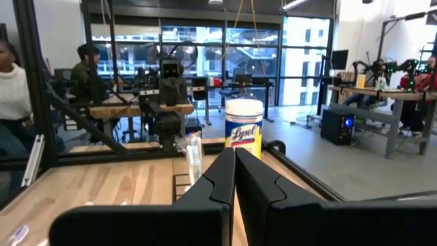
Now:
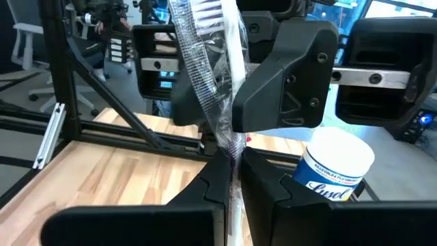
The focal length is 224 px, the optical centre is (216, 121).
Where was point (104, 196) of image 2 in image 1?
[88, 189]
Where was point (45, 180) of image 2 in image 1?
[35, 189]
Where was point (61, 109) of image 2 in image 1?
[41, 139]
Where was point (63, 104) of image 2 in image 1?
[43, 135]
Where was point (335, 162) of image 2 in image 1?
[240, 110]
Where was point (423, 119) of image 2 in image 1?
[346, 122]
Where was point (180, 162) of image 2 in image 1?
[146, 162]
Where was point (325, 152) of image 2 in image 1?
[233, 107]
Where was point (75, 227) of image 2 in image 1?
on the gripper
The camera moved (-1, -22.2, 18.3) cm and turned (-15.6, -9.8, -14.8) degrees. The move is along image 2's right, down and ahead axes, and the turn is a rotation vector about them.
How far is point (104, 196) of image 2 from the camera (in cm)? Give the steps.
Same point in image 1: (88, 189)
Lens distortion: small
Without the rotation = (88, 189) rotated by (15.6, 9.8, 14.8) degrees = (133, 97)
Shift in y = 97 - 196 = -99 px
Pixels from centre = 97 - 121 = -24 px
Depth = (focal length * move down - pixels from centre * move ahead) / shift = (224 * (-22.2) - (-24) * 18.3) / (-99) = (-4972.8 - (-439.2)) / (-99) = -4533.6 / (-99) = 45.8 cm
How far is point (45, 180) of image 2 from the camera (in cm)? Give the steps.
Same point in image 1: (35, 189)
Lens distortion: small
Without the rotation = (35, 189) rotated by (15.6, 9.8, 14.8) degrees = (91, 85)
Shift in y = 85 - 180 = -95 px
Pixels from centre = 85 - 121 = -36 px
Depth = (focal length * move down - pixels from centre * move ahead) / shift = (224 * (-22.2) - (-36) * 18.3) / (-95) = (-4972.8 - (-658.8)) / (-95) = -4314 / (-95) = 45.4 cm
